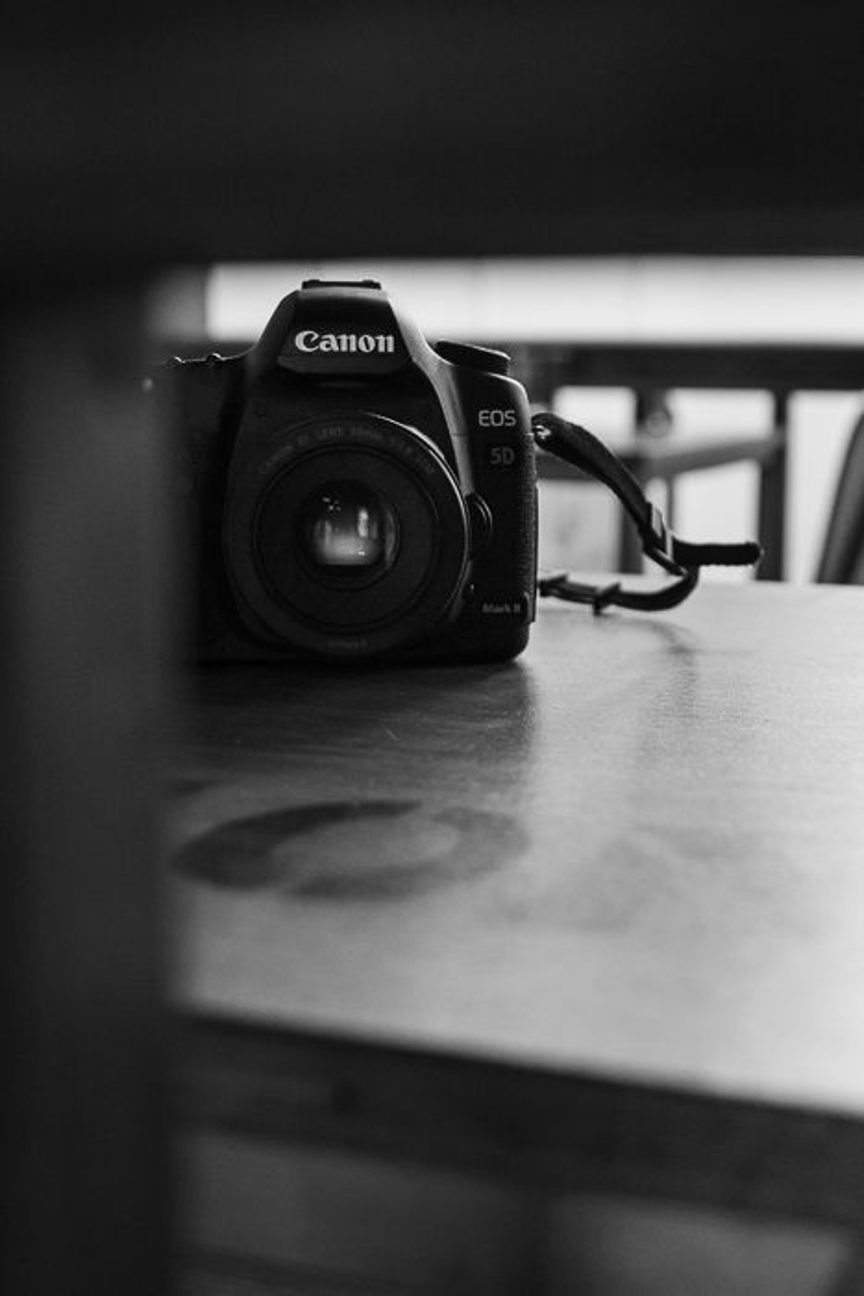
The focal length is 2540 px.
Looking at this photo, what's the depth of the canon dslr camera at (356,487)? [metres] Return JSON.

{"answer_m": 0.715}

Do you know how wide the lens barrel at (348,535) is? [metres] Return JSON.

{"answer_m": 0.069}

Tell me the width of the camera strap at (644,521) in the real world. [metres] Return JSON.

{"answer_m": 0.045}

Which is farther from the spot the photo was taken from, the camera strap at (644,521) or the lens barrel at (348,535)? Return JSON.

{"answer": "camera strap"}

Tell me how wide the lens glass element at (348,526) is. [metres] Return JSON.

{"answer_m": 0.028}

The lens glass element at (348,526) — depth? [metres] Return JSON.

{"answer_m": 0.713}

